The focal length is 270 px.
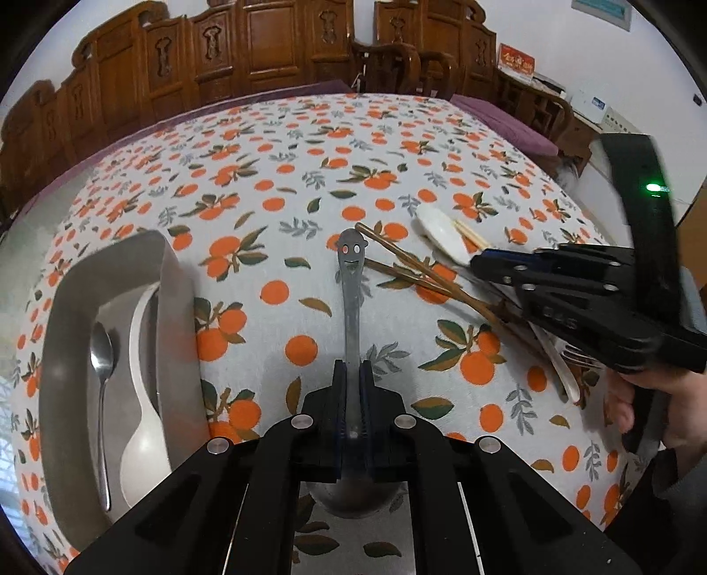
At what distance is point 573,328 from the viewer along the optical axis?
0.099 meters

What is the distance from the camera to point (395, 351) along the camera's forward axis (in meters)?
0.174

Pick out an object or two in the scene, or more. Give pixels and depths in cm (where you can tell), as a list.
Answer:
- metal tray (176,310): 14.2 cm
- table (287,177): 27.2 cm
- white spoon (144,424): 12.0 cm
- small metal spoon (102,376)

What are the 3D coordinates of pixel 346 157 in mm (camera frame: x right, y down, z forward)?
(-9, -177, 302)

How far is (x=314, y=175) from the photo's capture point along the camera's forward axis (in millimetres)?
275

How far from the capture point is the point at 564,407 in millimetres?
152

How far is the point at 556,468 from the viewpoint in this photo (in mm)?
127

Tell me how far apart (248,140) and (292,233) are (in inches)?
8.99

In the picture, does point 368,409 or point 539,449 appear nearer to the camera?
point 368,409

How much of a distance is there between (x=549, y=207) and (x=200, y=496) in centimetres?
44.5

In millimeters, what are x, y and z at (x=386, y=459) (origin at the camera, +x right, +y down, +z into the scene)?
(10, 45, 68)

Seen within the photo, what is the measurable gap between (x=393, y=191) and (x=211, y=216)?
7.36 inches

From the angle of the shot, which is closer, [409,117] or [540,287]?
[540,287]

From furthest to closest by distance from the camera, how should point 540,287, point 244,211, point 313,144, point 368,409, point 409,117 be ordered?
point 409,117 → point 313,144 → point 244,211 → point 540,287 → point 368,409

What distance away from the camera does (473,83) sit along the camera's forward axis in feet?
3.228

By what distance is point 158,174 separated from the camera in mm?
283

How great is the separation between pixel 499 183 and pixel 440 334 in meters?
0.260

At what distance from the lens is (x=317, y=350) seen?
171 millimetres
